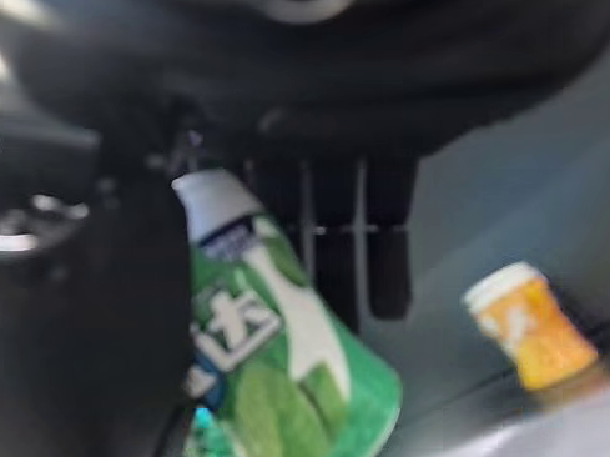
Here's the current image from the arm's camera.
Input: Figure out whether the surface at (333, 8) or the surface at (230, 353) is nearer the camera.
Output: the surface at (333, 8)
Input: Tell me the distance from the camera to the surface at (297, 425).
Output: 7.5 centimetres
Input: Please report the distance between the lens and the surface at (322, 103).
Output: 5.8 centimetres
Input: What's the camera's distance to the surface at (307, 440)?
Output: 7.5 centimetres
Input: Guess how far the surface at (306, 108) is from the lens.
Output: 5.8 centimetres
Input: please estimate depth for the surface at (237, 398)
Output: 7.6 centimetres
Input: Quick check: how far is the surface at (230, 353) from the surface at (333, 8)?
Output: 6.3 centimetres
